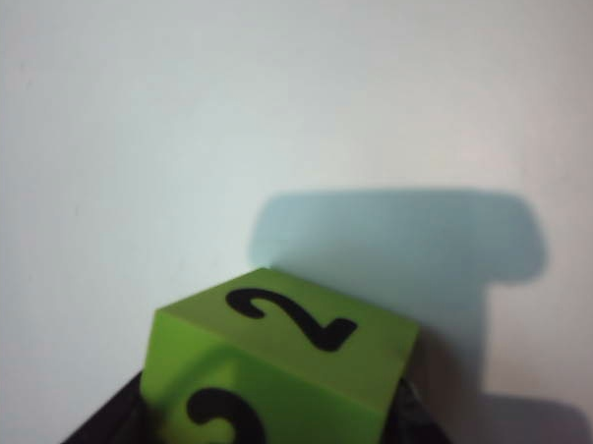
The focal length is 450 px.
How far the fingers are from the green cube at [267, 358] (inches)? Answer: ~0.8 inches.
